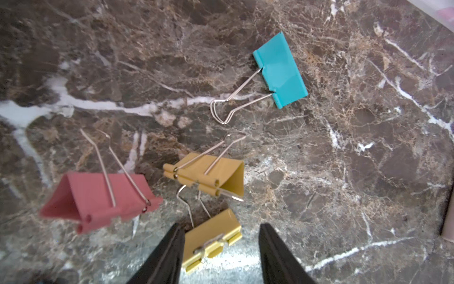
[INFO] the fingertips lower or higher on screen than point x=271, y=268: Higher
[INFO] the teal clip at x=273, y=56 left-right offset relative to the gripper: Right 42 mm
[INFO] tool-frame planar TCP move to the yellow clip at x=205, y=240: Left 12 mm; down 23 mm
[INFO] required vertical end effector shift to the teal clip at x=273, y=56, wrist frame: Up 87 mm
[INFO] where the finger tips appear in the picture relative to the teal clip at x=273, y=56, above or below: Below
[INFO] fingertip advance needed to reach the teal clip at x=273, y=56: 81 mm
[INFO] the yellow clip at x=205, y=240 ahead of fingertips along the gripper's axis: 10 mm
